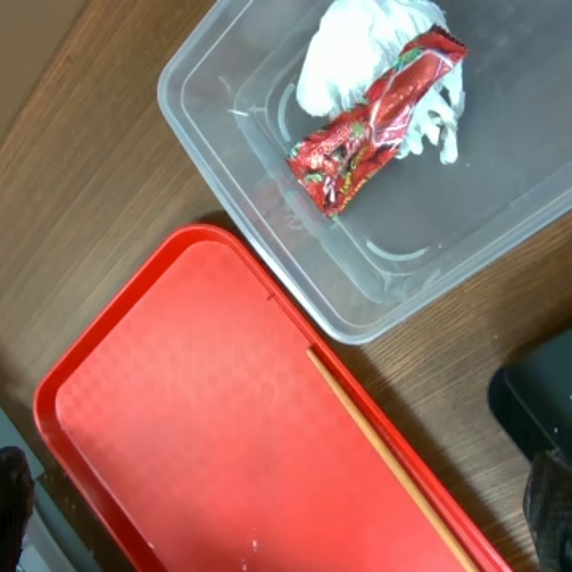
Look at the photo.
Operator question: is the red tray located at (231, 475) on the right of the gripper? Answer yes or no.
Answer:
No
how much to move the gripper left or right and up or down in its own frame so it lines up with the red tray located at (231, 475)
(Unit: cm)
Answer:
The sideways and vertical offset from the gripper's axis to the red tray located at (231, 475) is 4.1 centimetres to the left and 25.7 centimetres down.
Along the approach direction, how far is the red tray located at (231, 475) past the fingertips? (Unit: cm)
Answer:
Ignoring sideways offset, the red tray located at (231, 475) is ahead of the fingertips along the gripper's pointing direction by 25.7 centimetres.
